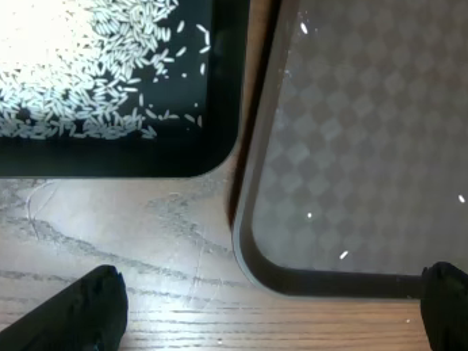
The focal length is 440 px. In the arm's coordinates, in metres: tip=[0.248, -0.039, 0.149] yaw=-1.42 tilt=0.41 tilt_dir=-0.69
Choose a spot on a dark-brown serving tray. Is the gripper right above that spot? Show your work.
Dark-brown serving tray: pixel (444, 91)
Spot straight below the gripper: (182, 148)
Error right in the image ≈ 0.169 m
Error up in the image ≈ 0.026 m
Image right, in the arm's axes = (cos(yaw), sin(yaw)) = (cos(-1.42), sin(-1.42)) = (0.150, -0.989)
Image up, in the arm's axes = (-sin(yaw), cos(yaw)) = (0.989, 0.150)
Move = error right * image right + error up * image up = 0.169 * (0.150, -0.989) + 0.026 * (0.989, 0.150) = (0.051, -0.163) m
Goal = tip + move = (0.248, -0.039) + (0.051, -0.163) = (0.299, -0.202) m
Length of the move = sqrt(0.051^2 + (-0.163)^2) = 0.171 m
Lined up (within 0.02 m)? 0.171 >= 0.02, so no
